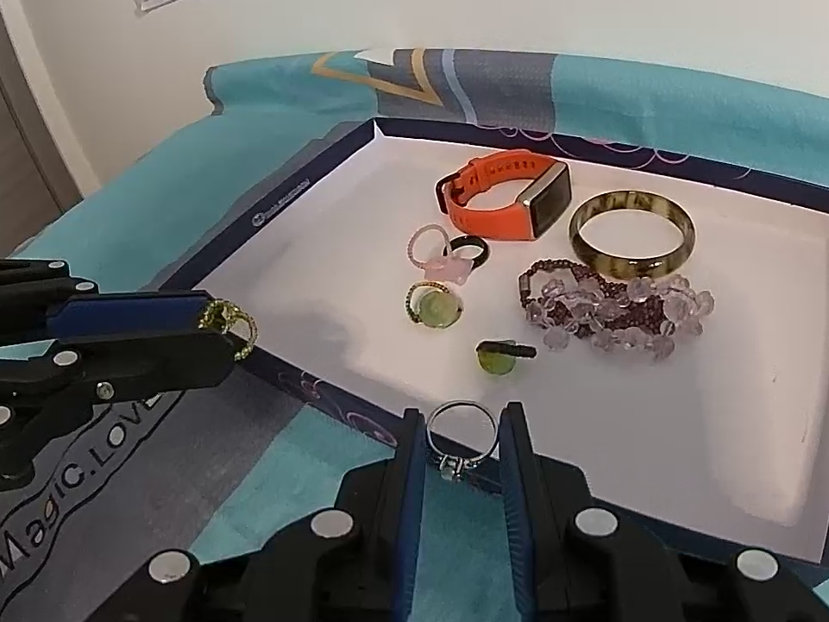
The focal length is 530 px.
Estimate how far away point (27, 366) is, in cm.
9.8
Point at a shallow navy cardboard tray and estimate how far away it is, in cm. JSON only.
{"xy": [347, 407], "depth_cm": 18.0}
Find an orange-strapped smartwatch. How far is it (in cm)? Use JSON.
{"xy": [543, 201], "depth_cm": 25.1}
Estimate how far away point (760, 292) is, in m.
0.208
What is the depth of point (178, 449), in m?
0.201
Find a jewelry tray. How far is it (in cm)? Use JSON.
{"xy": [730, 442], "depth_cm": 16.2}
